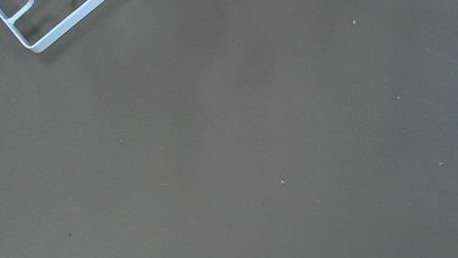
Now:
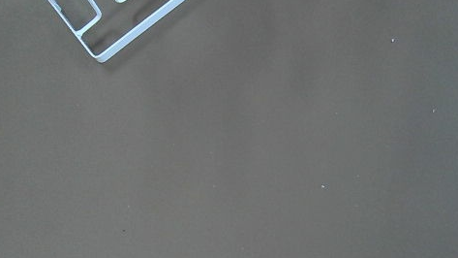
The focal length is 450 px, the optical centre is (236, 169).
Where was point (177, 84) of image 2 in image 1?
[122, 75]
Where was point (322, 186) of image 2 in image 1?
[282, 181]
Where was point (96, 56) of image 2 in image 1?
[30, 46]
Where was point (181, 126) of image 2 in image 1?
[128, 121]
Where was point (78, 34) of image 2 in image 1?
[10, 22]
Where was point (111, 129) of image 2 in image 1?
[52, 126]
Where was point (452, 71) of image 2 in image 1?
[418, 54]
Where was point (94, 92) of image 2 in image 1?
[31, 86]
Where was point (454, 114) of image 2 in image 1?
[420, 101]
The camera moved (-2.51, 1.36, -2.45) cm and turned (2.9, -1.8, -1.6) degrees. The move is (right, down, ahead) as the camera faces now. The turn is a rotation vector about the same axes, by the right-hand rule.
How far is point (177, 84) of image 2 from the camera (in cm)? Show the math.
Match in image 1: (122, 75)
Lens distortion: small
Corrected for the turn = (122, 75) rotated by (-2.9, 1.8, 1.6) degrees = (140, 96)
Disparity in x = 140 - 177 = -37 px
Pixels from centre = 140 - 236 = -96 px
Depth = (focal length · move right - pixels from centre · move ahead) / disparity = (450 · (-2.51) - (-96) · (-2.45)) / (-37) = (-1129.5 - 235.2) / (-37) = -1364.7 / (-37) = 36.9 cm
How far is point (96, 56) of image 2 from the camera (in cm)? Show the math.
Match in image 1: (30, 46)
Lens distortion: small
Corrected for the turn = (30, 46) rotated by (-2.9, 1.8, 1.6) degrees = (52, 66)
Disparity in x = 52 - 96 = -44 px
Pixels from centre = 52 - 236 = -184 px
Depth = (focal length · move right - pixels from centre · move ahead) / disparity = (450 · (-2.51) - (-184) · (-2.45)) / (-44) = (-1129.5 - 450.8) / (-44) = -1580.3 / (-44) = 35.9 cm
